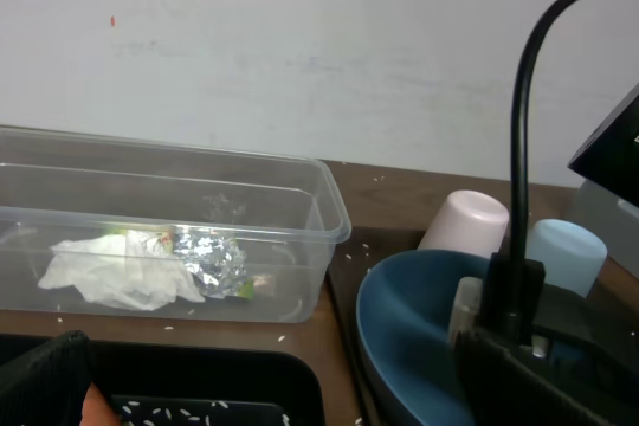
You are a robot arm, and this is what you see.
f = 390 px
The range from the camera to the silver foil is 0.266 m.
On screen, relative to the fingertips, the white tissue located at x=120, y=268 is higher.
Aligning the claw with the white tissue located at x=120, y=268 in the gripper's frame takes 0.109 m to the left and 0.080 m down.
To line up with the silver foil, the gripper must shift left.
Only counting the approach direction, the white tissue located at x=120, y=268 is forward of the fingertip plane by 0.154 m.
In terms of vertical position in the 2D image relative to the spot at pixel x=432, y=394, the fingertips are further up.
